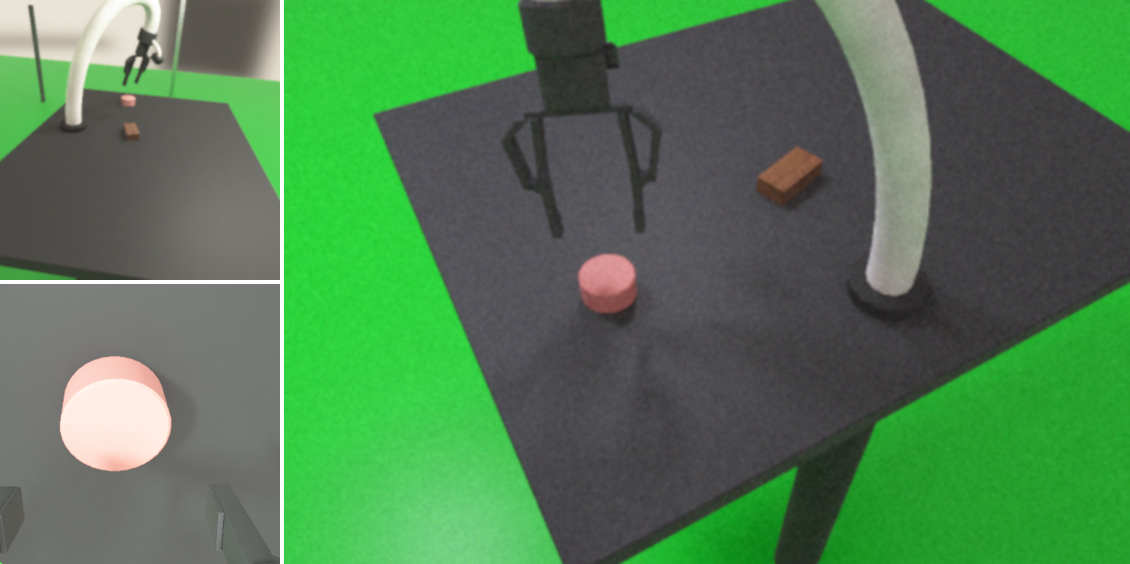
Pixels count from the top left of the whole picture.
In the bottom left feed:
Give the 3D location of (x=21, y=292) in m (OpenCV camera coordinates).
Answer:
(-0.059, -0.065, 0.193)

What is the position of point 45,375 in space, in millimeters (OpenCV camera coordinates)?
(-54, -28, 218)

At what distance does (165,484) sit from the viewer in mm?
273

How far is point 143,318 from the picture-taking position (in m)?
0.205

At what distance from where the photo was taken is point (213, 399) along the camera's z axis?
9.33 inches

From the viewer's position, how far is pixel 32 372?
21.7cm

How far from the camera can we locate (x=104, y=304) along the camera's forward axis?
0.654ft

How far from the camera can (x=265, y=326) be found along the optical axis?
214 mm

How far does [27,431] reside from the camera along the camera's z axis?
0.238 metres

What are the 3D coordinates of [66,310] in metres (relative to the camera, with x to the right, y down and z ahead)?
(-0.038, -0.059, 0.200)

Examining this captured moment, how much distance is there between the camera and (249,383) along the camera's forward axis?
0.765ft

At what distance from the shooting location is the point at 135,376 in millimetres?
198
